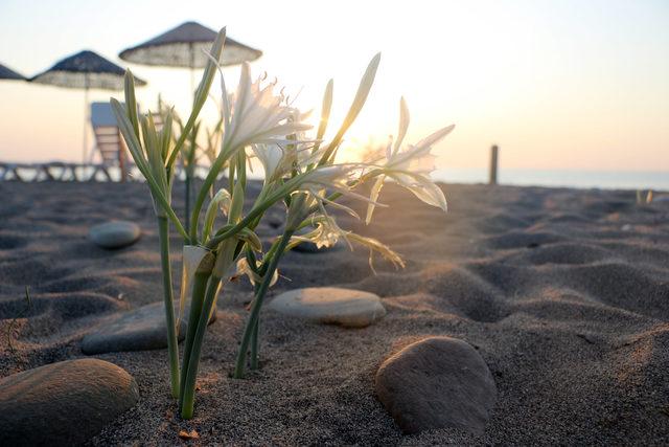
Query: Give me the direct distance from the flower cluster at (282, 181) to the dark stone in sand at (135, 331). In inches, please. Digits only.
Result: 13.6
Query: Range to the green stem at (168, 300), in inches? Digits only.
Result: 28.4
Query: How far is it from the green stem at (168, 300) over to the surface at (461, 382), in inches? Digits only.
Result: 12.1
